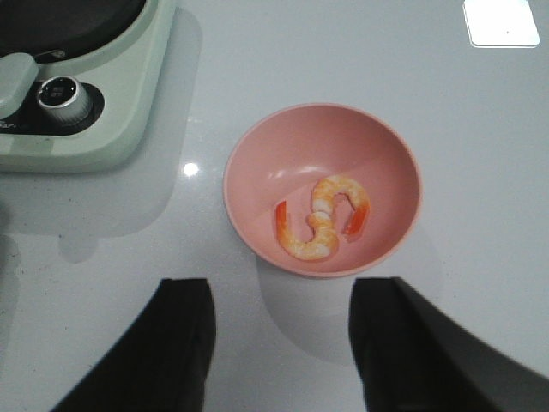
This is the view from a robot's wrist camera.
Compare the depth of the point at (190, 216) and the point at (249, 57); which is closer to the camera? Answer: the point at (190, 216)
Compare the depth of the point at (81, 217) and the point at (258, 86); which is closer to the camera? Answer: the point at (81, 217)
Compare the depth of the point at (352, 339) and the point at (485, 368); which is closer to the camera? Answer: the point at (485, 368)
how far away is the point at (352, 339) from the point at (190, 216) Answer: 256 millimetres
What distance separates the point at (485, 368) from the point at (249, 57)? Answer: 400 millimetres
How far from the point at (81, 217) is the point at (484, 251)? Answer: 318 millimetres
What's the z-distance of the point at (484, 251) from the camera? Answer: 313 millimetres
